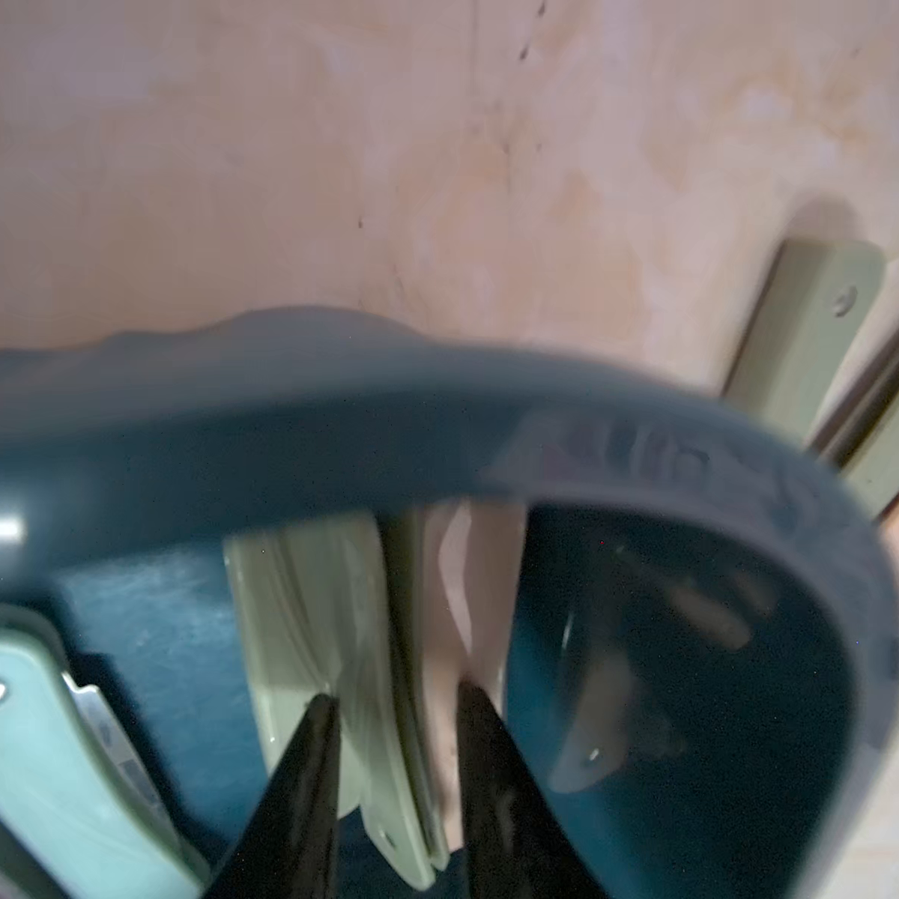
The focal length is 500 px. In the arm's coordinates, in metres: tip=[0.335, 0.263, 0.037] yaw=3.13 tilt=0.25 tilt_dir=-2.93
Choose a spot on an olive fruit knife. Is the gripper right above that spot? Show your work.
Olive fruit knife: at (376, 622)
Where the gripper would land: (401, 724)
Offset right in the picture ≈ -0.003 m
Offset up in the picture ≈ 0.022 m
Picture right, in the arm's axes = (cos(yaw), sin(yaw)) = (cos(3.13), sin(3.13)) = (-1.000, 0.012)
Picture up, in the arm's axes = (-sin(yaw), cos(yaw)) = (-0.012, -1.000)
Move = offset right · picture right + offset up · picture up = -0.003 · (-1.000, 0.012) + 0.022 · (-0.012, -1.000) = (0.003, -0.022) m
Target = tip + move = (0.335, 0.263) + (0.003, -0.022) = (0.338, 0.241) m
Distance to move = √(0.003² + (-0.022)²) = 0.022 m
Lined up (within 0.02 m)? 0.022 ≥ 0.02, so no
